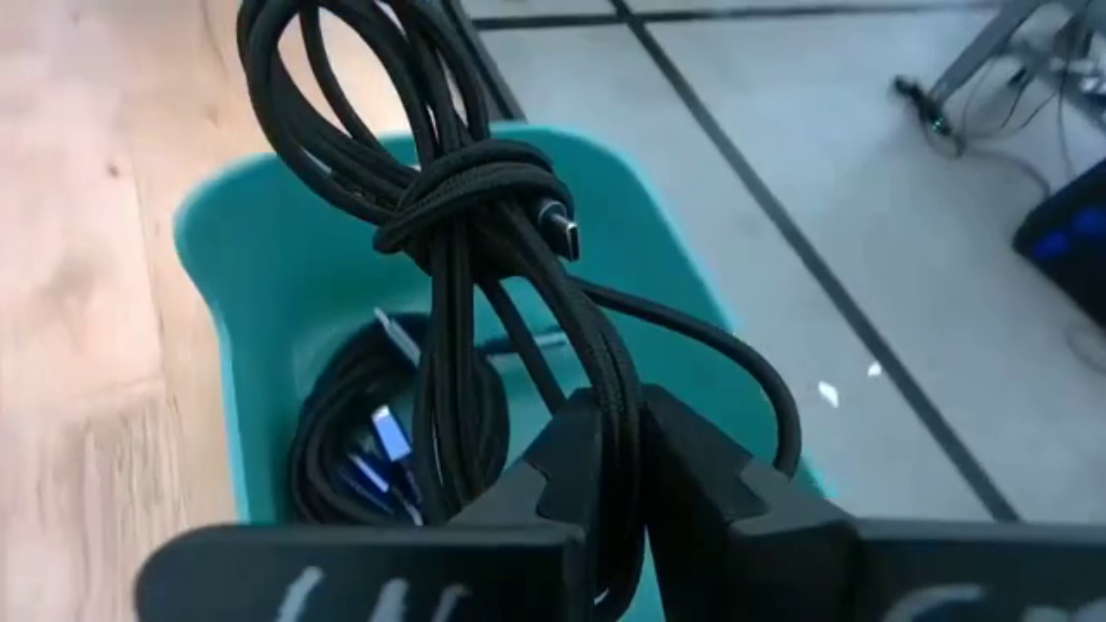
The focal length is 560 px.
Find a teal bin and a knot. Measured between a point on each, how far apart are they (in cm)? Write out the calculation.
Teal bin: pixel (294, 279), depth ≈ 18.8 cm
Knot: pixel (493, 173), depth ≈ 10.7 cm
Gap in the image plane ≈ 7.7 cm
Depth gap = 18.8 - 10.7 = 8.1 cm
Straight-line distance = √(gap in the image plane² + depth gap²) = √(7.7² + 8.1²) = 11.2 cm
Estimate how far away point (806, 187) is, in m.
1.60
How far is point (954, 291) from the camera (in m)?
1.52
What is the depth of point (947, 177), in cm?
178.7
